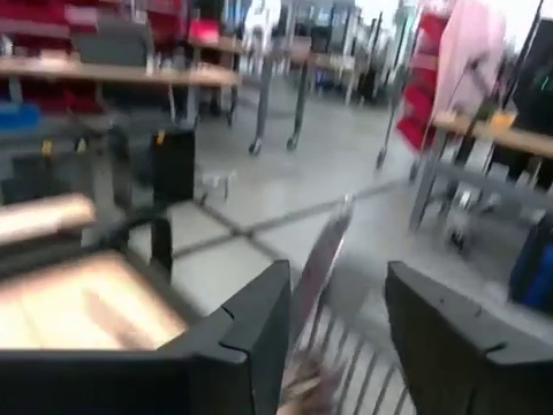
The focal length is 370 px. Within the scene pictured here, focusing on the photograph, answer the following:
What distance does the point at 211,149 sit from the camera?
3.78 metres

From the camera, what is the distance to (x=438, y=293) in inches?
3.09

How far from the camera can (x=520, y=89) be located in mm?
2275

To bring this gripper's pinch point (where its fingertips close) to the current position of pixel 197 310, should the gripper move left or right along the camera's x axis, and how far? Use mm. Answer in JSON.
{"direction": "left", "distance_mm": 105}

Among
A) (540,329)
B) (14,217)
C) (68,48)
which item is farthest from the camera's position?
(68,48)

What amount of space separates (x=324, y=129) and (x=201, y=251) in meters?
3.41

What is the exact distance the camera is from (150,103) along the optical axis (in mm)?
3191

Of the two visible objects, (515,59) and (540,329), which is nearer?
(540,329)

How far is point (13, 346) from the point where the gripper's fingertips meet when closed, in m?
0.40

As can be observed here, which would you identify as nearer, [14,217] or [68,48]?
[14,217]

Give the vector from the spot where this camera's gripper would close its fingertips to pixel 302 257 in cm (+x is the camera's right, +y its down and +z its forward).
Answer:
(13.4, 27.0, 202.8)

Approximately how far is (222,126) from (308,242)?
278.2 cm

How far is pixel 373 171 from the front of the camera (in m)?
3.70

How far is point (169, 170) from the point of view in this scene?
247.6 centimetres

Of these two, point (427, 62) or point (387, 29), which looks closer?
point (427, 62)

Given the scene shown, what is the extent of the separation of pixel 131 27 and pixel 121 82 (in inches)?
17.07

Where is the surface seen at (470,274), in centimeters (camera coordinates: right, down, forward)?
(115.1, 40.0, 210.8)

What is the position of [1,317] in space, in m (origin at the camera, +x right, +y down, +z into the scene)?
(-0.286, 0.115, 0.406)

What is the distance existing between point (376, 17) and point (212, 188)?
391.0cm

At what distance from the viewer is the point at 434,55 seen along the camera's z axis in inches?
130.59

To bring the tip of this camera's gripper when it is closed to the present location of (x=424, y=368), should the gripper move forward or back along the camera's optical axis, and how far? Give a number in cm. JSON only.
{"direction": "back", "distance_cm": 3.3}

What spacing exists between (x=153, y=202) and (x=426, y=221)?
1961mm

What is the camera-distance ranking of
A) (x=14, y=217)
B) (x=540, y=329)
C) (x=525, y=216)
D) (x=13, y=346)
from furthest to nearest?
(x=525, y=216) > (x=540, y=329) > (x=14, y=217) > (x=13, y=346)

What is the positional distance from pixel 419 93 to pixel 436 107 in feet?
0.99

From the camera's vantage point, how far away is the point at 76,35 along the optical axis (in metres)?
2.47

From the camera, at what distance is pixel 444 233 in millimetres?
2584

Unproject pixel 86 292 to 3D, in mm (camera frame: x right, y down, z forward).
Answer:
(-223, 100, 454)
